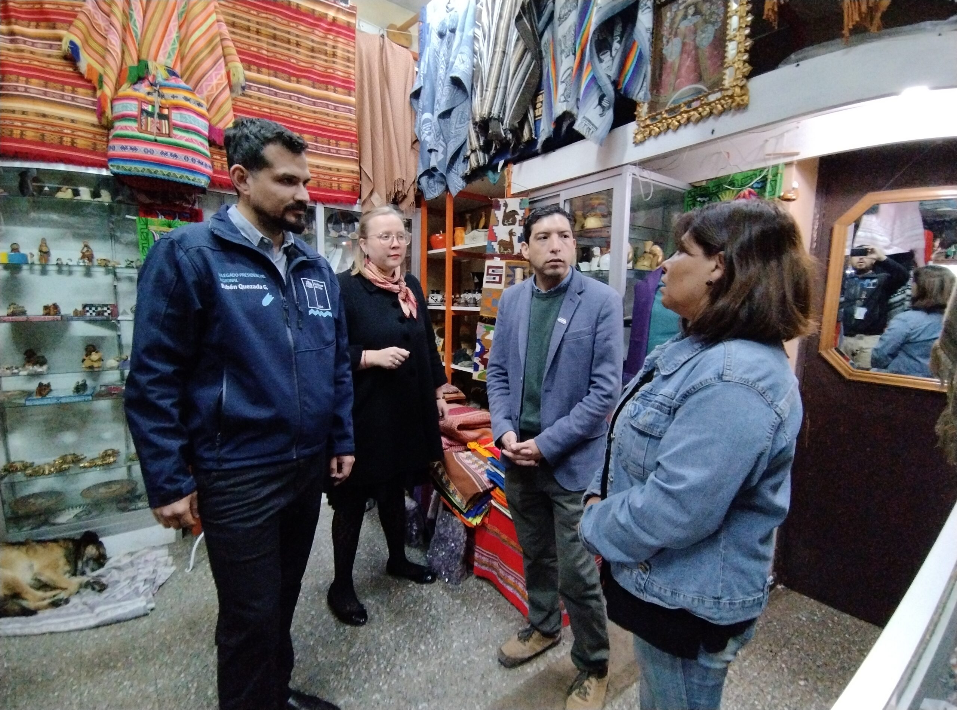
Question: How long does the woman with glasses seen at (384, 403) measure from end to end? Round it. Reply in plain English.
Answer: Around 5ft long.

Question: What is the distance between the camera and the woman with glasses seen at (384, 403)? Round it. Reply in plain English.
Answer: Around 6ft.

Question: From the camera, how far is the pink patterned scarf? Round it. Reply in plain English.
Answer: Its depth is about 6ft.

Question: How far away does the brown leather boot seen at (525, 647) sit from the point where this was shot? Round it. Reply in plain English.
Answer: About 6ft from the camera.

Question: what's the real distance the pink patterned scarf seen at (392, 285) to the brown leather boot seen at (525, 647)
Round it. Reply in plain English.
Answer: It's about 4ft.

